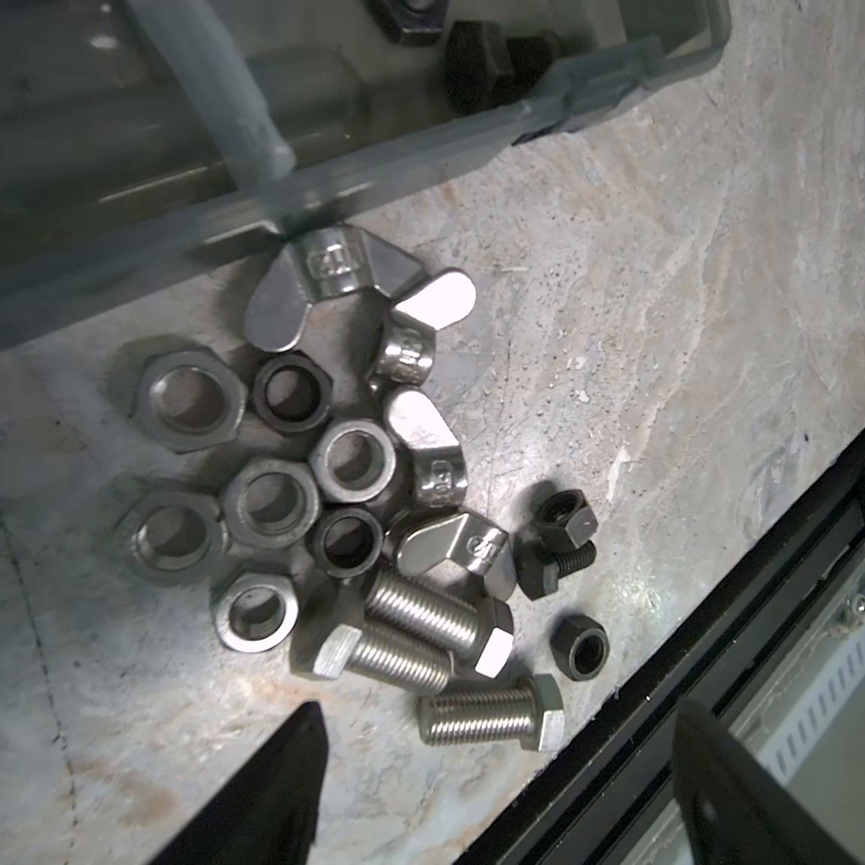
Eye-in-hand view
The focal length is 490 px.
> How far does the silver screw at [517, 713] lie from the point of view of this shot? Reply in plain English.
The estimated depth of the silver screw at [517, 713] from the camera is 17.3 centimeters.
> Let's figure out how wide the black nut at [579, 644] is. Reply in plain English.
The real-world width of the black nut at [579, 644] is close to 2.5 centimeters.
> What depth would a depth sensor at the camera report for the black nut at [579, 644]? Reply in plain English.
The camera depth at the black nut at [579, 644] is 20.1 centimeters.
